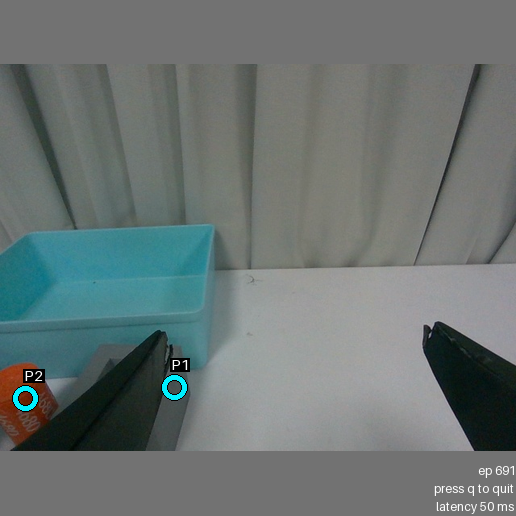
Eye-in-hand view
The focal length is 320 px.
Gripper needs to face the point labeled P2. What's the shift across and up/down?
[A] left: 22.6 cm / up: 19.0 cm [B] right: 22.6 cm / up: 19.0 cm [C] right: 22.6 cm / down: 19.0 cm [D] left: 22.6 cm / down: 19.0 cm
D
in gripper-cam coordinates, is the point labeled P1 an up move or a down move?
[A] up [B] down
B
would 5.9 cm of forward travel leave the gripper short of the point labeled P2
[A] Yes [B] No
A
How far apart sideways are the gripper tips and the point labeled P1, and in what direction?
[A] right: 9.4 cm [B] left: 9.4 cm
B
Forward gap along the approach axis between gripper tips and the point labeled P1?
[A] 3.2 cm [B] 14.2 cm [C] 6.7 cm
B
